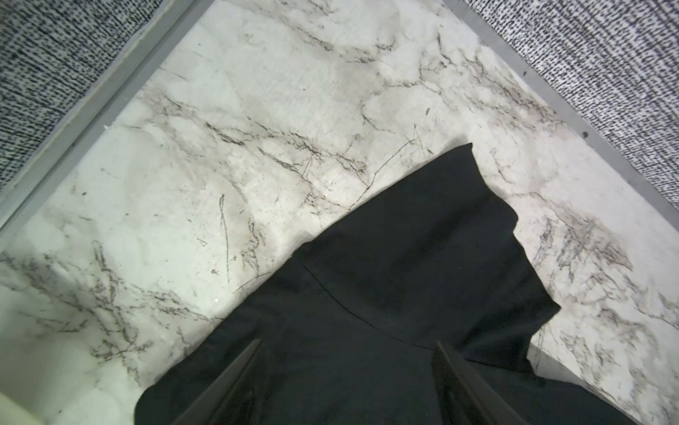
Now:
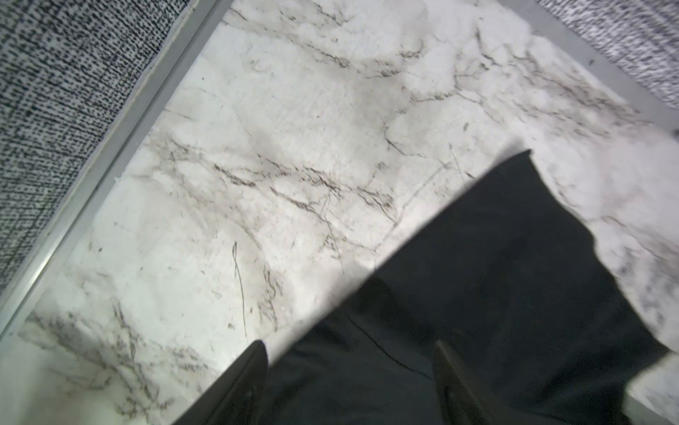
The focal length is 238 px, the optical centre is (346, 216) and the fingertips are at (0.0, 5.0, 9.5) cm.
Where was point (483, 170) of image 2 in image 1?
[440, 148]
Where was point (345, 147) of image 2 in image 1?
[327, 118]
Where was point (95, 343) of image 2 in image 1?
[72, 286]
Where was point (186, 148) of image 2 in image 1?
[179, 105]
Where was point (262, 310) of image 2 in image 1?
[245, 258]
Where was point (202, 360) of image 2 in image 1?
[184, 304]
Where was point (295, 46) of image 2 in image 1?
[286, 27]
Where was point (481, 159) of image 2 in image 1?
[439, 139]
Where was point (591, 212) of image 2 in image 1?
[521, 188]
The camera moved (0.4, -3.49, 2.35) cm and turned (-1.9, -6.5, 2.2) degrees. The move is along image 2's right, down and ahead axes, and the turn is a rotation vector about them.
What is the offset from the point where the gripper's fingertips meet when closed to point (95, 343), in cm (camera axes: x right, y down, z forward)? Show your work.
Same point in image 1: (72, 286)
Lens distortion: small
Corrected for the turn = (72, 286) rotated by (1.9, 6.5, -2.2) degrees = (132, 279)
Shift in y = 279 - 343 = -64 px
Pixels from centre = 279 - 216 = 63 px
Depth = (focal length * move down - pixels from centre * move ahead) / shift = (238 * (-3.49) - 63 * 2.35) / (-64) = (-830.62 - 148.05) / (-64) = -978.67 / (-64) = 15.3 cm
Right of the camera ~ -16.3 cm
Down from the camera ~ 7.7 cm
From the fingertips = (right, down, depth) - fingertips = (-16.3, 7.7, 15.3) - (0.0, 5.0, 9.5) = (-16.3, 2.7, 5.8) cm
Between the fingers? no
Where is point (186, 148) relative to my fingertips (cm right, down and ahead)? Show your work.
Same point in image 1: (179, 105)
Lens distortion: small, but non-square pixels can throw off triangulation
Estimated depth ~ 16.3 cm
Right of the camera ~ -11.0 cm
Down from the camera ~ -4.3 cm
From the fingertips = (right, down, depth) - fingertips = (-11.0, -4.3, 16.3) - (0.0, 5.0, 9.5) = (-11.0, -9.3, 6.8) cm
Between the fingers? no
